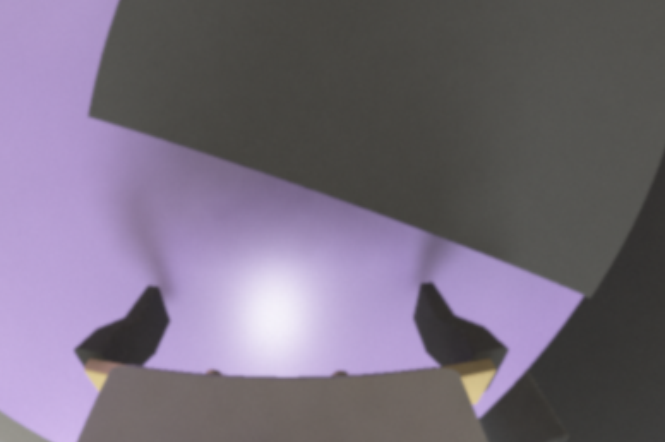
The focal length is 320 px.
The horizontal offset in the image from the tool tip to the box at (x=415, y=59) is 0.039 meters right.
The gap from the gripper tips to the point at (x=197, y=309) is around 0.045 meters.
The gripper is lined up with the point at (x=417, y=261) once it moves 0.056 meters right and 0.013 meters up.
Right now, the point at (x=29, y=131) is 0.141 meters from the gripper tips.
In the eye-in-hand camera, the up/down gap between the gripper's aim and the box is 0.093 meters up.
